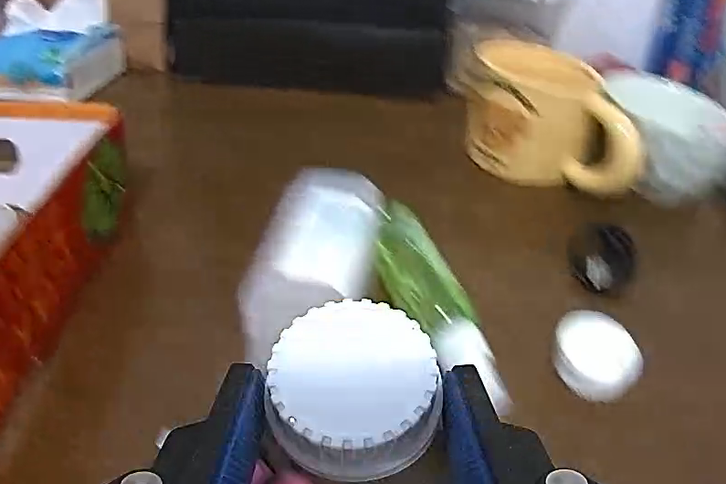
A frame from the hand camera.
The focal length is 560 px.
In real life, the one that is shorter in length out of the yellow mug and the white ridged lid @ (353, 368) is the white ridged lid.
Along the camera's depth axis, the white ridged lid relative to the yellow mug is closer.
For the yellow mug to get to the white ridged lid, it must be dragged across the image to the left.
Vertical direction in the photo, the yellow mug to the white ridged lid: down.
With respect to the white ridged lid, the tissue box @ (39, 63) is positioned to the left in the frame.
